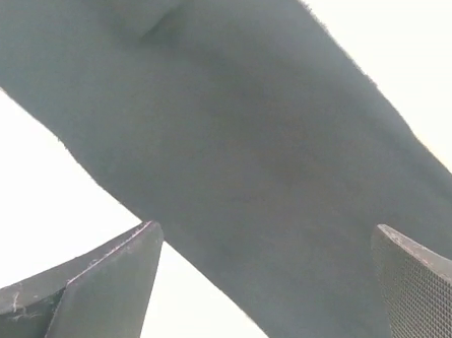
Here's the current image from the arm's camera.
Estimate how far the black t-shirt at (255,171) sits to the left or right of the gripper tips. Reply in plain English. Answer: Best guess: 0.3 inches left.
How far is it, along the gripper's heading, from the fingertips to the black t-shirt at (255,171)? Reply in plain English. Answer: The black t-shirt at (255,171) is 5.0 inches ahead.
